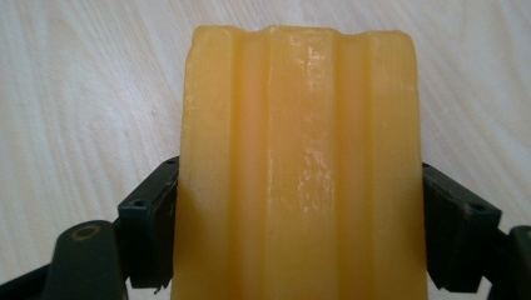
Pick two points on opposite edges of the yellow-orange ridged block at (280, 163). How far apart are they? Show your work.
Real size ≈ 6.3 cm
Opposite edges: (179, 163), (420, 163)
Apparent size = 420 - 179 = 241 px
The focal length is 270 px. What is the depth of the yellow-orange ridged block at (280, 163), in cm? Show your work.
Depth = focal length · real size / apparent size = 270 · 6.3 / 241 = 7.1 cm
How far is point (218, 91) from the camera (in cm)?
7.2
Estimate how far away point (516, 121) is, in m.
0.12
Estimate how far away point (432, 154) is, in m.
0.12
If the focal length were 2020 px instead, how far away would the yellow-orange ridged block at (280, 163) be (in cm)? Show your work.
Depth = focal length · real size / apparent size = 2020 · 6.3 / 241 = 52.8 cm
